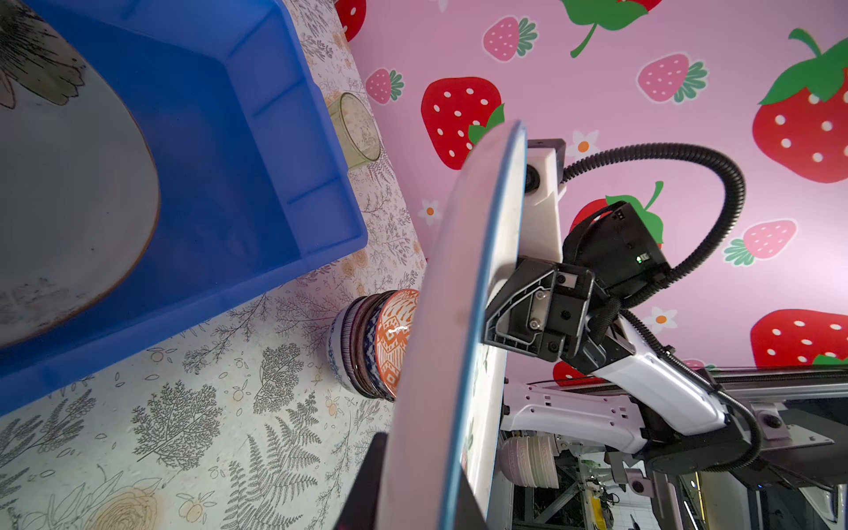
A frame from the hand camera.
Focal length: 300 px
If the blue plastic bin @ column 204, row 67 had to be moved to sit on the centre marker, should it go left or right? Right
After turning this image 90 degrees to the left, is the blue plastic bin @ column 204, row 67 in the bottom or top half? Bottom
